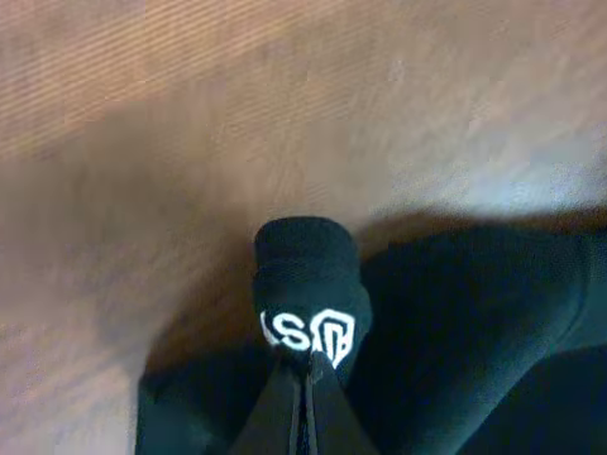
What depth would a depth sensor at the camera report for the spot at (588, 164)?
That's 193 mm.
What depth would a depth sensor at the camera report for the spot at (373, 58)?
That's 174 mm.
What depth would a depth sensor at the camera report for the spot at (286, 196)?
That's 174 mm.
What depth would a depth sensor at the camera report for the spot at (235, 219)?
That's 172 mm.
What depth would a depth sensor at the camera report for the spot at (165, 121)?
That's 164 mm.
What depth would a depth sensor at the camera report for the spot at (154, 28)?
That's 160 mm.
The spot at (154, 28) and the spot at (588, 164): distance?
I'd say 203 mm.
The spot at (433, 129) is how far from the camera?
I'd estimate 180 mm.
